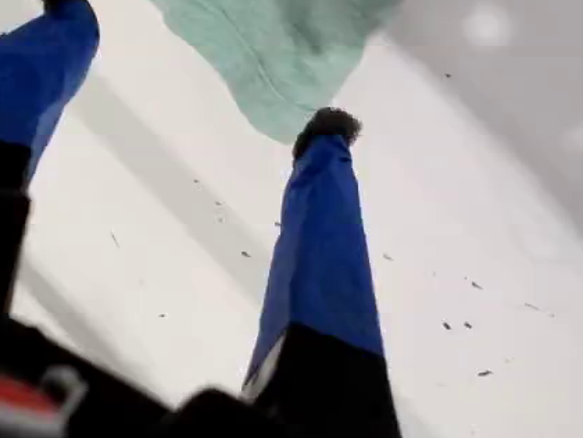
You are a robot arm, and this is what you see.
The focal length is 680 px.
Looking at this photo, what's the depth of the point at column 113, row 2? 254 millimeters
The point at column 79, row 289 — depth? 384 millimeters
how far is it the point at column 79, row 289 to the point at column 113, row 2 185 millimeters
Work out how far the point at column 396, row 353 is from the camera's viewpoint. 286 millimeters
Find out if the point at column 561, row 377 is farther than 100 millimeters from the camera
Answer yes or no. yes
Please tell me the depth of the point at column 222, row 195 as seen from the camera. 285 millimeters
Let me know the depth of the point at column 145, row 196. 310 millimeters
